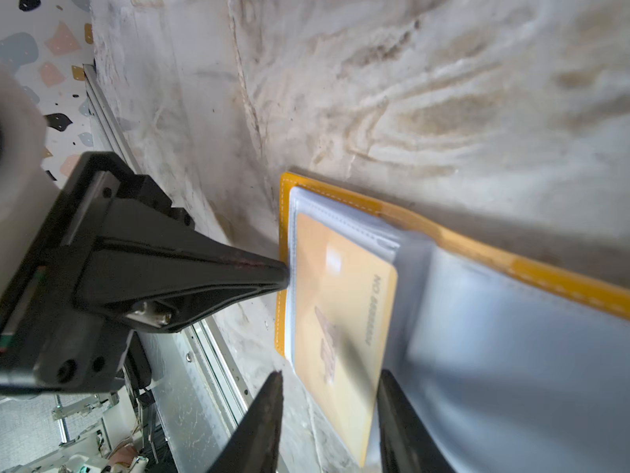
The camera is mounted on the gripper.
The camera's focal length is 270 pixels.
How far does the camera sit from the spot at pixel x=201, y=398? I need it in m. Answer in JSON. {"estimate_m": 0.323}
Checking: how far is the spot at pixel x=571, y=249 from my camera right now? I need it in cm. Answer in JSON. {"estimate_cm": 6.1}
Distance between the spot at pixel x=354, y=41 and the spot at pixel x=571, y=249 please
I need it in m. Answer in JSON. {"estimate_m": 0.088}
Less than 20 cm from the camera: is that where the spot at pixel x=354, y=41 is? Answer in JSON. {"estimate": true}
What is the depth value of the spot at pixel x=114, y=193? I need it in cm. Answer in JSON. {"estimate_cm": 14.3}
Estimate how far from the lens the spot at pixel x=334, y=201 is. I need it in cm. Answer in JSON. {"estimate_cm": 10.6}
